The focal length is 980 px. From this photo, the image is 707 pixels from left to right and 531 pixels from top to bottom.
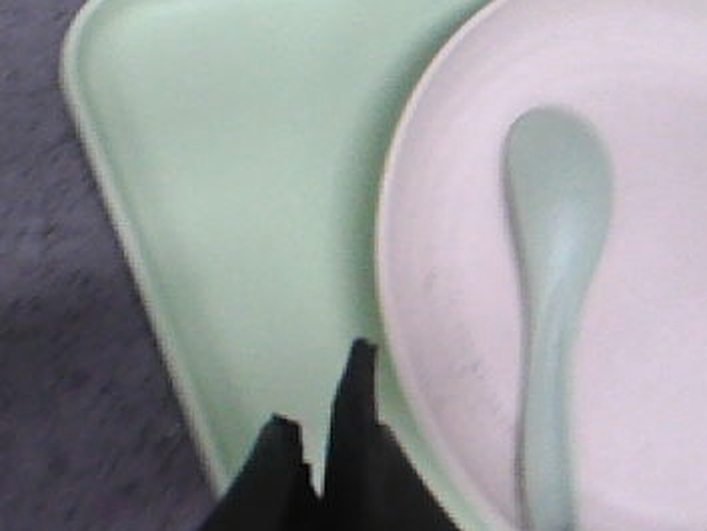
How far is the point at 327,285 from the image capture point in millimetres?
301

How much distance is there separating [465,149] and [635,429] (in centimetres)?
10.6

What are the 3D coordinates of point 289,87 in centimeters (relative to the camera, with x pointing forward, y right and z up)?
(31.1, -2.0, 5.7)

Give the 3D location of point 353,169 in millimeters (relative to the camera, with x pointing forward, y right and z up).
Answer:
(312, 0, 31)

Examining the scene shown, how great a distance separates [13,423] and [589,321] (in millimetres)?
180

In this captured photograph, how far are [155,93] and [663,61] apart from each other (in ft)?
0.580

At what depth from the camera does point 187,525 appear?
0.902 feet

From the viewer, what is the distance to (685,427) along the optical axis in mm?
325

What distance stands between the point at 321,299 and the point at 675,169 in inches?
5.42

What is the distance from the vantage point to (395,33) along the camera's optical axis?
327 millimetres

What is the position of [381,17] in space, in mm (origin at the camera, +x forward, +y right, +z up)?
(327, 9, 82)

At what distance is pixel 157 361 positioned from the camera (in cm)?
28.3

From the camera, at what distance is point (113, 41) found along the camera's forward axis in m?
0.295

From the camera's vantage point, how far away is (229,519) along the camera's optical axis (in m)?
0.095

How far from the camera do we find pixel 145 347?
0.282 m

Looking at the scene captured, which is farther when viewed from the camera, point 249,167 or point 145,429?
point 249,167

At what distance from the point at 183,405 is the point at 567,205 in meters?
0.135

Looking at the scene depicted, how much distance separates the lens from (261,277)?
0.295 m

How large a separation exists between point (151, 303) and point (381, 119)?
0.098m

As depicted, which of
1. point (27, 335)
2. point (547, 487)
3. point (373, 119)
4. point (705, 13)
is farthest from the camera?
point (705, 13)

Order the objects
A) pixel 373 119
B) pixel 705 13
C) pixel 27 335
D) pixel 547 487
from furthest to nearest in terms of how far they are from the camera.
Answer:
pixel 705 13
pixel 373 119
pixel 547 487
pixel 27 335

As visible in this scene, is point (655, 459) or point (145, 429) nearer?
point (145, 429)

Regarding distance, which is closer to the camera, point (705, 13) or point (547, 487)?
point (547, 487)
